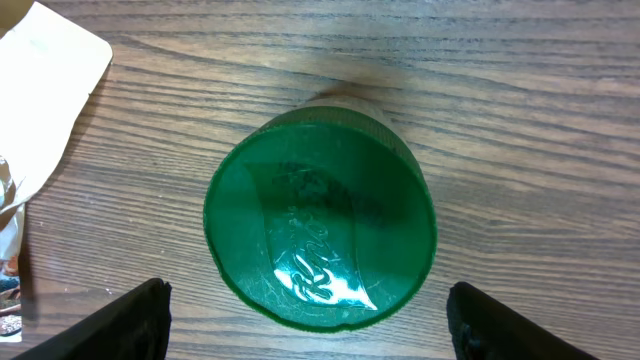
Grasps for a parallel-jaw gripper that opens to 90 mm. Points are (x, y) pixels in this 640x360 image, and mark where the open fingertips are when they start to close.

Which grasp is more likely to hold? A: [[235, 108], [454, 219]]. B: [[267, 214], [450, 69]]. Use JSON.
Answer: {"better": "A", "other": "finger_hits_object"}

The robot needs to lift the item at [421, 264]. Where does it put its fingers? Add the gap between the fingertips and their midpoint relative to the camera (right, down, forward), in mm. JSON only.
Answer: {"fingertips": [[212, 164], [445, 233]], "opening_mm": 87, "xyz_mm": [4, 7, 116]}

